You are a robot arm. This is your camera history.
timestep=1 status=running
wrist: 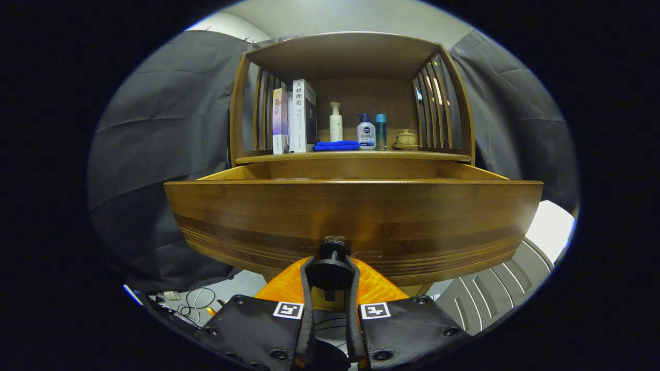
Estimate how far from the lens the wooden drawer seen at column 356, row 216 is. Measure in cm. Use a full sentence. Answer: In camera coordinates, the wooden drawer seen at column 356, row 216 has a depth of 13 cm.
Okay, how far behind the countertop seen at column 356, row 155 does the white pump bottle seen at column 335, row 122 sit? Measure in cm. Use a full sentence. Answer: From the viewpoint, the white pump bottle seen at column 335, row 122 is farther than the countertop seen at column 356, row 155 by approximately 21 cm.
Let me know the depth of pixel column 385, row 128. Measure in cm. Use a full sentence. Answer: From the lens, pixel column 385, row 128 is about 51 cm away.
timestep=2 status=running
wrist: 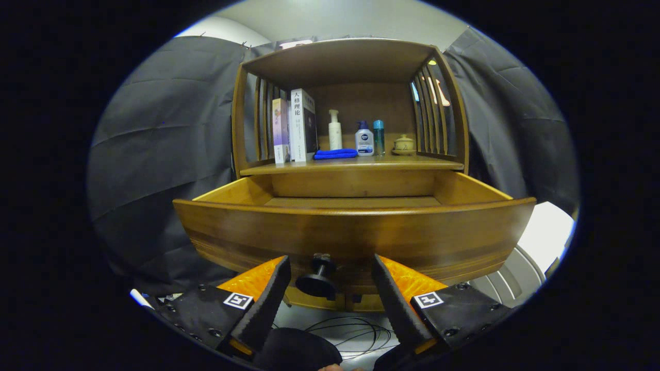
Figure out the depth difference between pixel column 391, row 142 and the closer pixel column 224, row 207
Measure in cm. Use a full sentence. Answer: Relative to the camera, pixel column 391, row 142 is deeper than pixel column 224, row 207 by 46 cm.
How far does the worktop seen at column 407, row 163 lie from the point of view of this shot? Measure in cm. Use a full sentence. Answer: The worktop seen at column 407, row 163 is at a depth of 32 cm.
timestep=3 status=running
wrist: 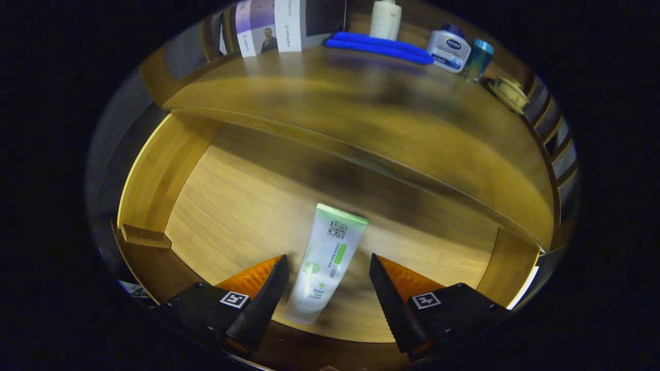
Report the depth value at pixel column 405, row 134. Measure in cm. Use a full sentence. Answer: The distance from the camera to pixel column 405, row 134 comes out to 8 cm.
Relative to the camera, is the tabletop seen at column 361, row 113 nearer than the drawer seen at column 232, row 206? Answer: yes
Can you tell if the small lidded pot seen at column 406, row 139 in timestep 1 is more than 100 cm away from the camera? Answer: no
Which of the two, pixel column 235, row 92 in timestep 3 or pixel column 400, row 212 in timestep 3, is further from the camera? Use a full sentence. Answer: Between pixel column 400, row 212 in timestep 3 and pixel column 235, row 92 in timestep 3, the one that lies farther from the camera is pixel column 400, row 212 in timestep 3.
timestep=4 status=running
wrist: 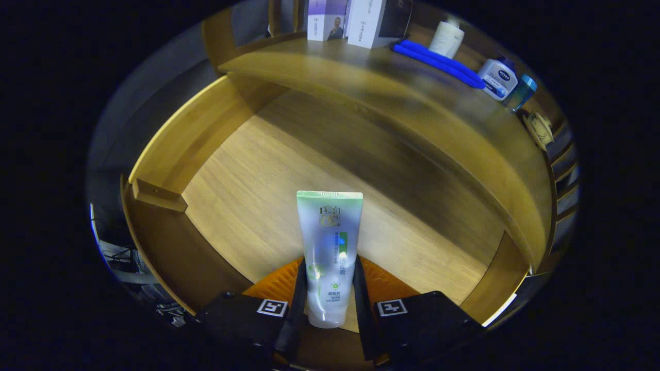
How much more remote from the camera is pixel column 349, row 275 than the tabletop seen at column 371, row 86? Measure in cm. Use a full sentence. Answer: The range offset of pixel column 349, row 275 beyond the tabletop seen at column 371, row 86 is 2 cm.
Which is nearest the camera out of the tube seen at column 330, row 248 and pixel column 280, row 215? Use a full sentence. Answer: Of the tube seen at column 330, row 248 and pixel column 280, row 215, nearest the camera position is the tube seen at column 330, row 248.
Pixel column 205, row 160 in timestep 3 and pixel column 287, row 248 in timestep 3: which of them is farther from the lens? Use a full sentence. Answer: Comparing pixel column 205, row 160 in timestep 3 with pixel column 287, row 248 in timestep 3, the object at greater depth is pixel column 205, row 160 in timestep 3.
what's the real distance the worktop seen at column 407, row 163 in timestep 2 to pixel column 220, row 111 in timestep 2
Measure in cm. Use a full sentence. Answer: As the crow flies, the worktop seen at column 407, row 163 in timestep 2 to pixel column 220, row 111 in timestep 2 is 109 cm.
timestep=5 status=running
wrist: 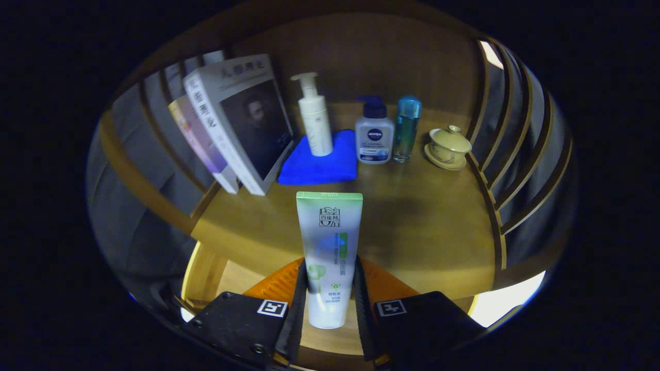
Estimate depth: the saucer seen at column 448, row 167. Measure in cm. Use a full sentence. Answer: From the viewpoint of this photo, the saucer seen at column 448, row 167 is 25 cm away.
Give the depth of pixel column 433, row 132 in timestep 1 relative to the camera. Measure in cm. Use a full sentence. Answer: From where the picture was taken, pixel column 433, row 132 in timestep 1 is about 45 cm away.
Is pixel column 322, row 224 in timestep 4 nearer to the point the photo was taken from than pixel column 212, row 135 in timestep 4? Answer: yes
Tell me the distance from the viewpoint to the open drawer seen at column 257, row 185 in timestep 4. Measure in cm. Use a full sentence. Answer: Looking through the camera, the open drawer seen at column 257, row 185 in timestep 4 is about 18 cm away.
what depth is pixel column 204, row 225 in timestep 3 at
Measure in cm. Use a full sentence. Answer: Pixel column 204, row 225 in timestep 3 appears at a camera distance of 16 cm.
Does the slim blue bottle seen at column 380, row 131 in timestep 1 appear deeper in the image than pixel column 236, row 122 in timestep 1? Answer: yes
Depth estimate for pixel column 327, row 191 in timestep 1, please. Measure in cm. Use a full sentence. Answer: The range from the camera to pixel column 327, row 191 in timestep 1 is 13 cm.
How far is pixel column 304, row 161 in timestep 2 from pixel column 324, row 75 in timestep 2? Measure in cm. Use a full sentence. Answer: As the crow flies, pixel column 304, row 161 in timestep 2 to pixel column 324, row 75 in timestep 2 is 40 cm.
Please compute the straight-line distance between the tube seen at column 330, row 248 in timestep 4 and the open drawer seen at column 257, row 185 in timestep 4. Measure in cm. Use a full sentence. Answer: Measured in 3D, the distance from the tube seen at column 330, row 248 in timestep 4 to the open drawer seen at column 257, row 185 in timestep 4 is 12 cm.
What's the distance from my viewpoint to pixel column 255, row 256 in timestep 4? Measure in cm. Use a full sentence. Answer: The camera is separated from pixel column 255, row 256 in timestep 4 by 16 cm.
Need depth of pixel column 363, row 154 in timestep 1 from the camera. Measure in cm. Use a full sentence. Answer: Pixel column 363, row 154 in timestep 1 appears at a camera distance of 31 cm.
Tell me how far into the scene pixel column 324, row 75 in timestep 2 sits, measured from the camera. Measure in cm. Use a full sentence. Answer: Along the camera's viewing axis, pixel column 324, row 75 in timestep 2 is 48 cm out.
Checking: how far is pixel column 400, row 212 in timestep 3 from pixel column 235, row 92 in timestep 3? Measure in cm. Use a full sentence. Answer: The vector from pixel column 400, row 212 in timestep 3 to pixel column 235, row 92 in timestep 3 has a length of 21 cm.
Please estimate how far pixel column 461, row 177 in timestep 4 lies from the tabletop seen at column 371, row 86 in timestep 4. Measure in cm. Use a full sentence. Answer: The straight-line distance between pixel column 461, row 177 in timestep 4 and the tabletop seen at column 371, row 86 in timestep 4 is 9 cm.
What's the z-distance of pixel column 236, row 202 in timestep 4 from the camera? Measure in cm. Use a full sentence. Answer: The camera is separated from pixel column 236, row 202 in timestep 4 by 17 cm.
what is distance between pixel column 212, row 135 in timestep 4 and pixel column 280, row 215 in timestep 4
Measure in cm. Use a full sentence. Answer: A string stretched from pixel column 212, row 135 in timestep 4 to pixel column 280, row 215 in timestep 4 would measure 15 cm.
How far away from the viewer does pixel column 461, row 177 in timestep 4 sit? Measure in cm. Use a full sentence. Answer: Seen from the camera, pixel column 461, row 177 in timestep 4 lies at a depth of 8 cm.
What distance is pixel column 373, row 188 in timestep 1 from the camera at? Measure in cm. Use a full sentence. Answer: The camera sees pixel column 373, row 188 in timestep 1 at a depth of 12 cm.
